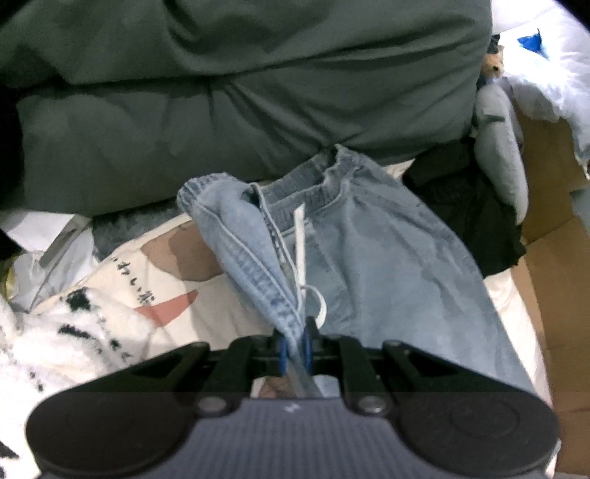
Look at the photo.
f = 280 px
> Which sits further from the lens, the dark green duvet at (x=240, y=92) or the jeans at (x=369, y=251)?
The jeans, I'd say.
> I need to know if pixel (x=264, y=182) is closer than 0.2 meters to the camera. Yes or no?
No.
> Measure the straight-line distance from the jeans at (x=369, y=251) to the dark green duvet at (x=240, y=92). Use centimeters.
Roughly 27.4 centimeters in a straight line.
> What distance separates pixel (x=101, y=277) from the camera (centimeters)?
Roughly 29.5 centimeters.
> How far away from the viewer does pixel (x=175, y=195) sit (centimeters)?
The camera is 36.3 centimeters from pixel (x=175, y=195).
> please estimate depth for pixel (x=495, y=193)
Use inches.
Approximately 15.2 inches.
